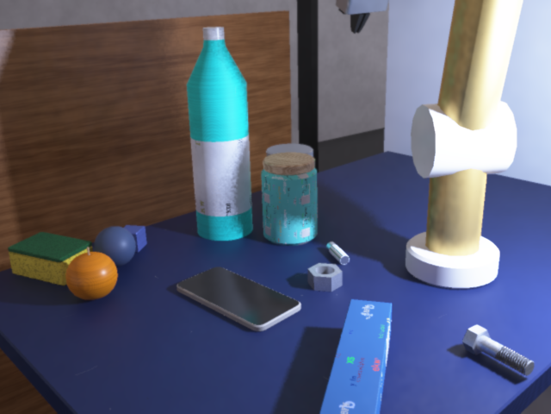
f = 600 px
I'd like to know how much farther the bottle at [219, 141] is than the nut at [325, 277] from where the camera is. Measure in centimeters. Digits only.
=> 11.5
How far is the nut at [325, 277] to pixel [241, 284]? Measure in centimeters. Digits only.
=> 10.7
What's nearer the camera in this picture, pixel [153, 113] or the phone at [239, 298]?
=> phone at [239, 298]
